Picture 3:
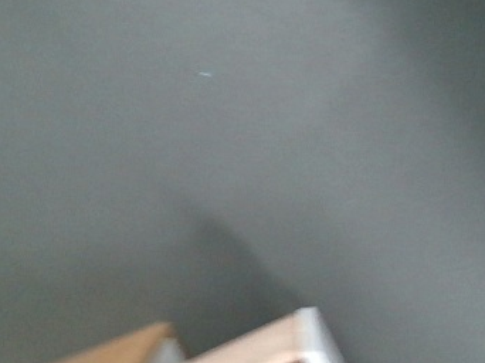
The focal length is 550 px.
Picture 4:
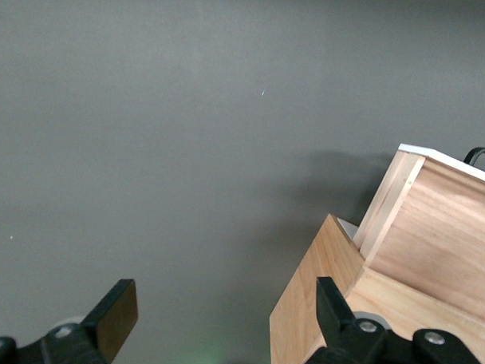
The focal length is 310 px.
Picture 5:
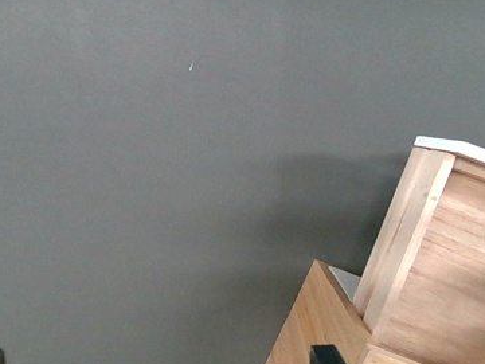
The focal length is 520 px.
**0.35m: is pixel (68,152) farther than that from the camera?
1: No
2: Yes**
2: Yes

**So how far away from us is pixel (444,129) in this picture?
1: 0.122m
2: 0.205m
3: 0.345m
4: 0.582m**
4: 0.582m

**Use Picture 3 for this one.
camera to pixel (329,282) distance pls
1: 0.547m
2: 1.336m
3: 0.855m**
1: 0.547m

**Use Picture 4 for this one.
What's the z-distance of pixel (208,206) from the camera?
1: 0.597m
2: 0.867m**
1: 0.597m

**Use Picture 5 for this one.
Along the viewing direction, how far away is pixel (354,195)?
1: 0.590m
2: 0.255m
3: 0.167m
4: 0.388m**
1: 0.590m

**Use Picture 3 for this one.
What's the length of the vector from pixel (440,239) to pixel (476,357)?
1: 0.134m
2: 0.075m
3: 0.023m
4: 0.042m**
1: 0.134m

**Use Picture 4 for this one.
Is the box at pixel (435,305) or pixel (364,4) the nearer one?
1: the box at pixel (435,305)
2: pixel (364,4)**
1: the box at pixel (435,305)

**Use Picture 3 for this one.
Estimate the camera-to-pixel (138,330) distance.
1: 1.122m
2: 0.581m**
2: 0.581m

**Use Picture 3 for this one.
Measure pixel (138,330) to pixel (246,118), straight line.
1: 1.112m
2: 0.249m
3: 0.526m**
2: 0.249m

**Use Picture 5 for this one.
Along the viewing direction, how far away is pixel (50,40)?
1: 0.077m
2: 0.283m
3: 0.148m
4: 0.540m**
4: 0.540m

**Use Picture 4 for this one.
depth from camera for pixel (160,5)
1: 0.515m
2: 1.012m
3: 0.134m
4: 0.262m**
1: 0.515m

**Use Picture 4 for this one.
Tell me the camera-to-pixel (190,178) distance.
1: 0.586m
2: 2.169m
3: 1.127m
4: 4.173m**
1: 0.586m

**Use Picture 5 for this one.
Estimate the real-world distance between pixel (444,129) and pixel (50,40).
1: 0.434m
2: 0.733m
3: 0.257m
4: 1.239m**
1: 0.434m

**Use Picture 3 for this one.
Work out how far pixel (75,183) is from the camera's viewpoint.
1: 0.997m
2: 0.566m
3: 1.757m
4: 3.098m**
2: 0.566m

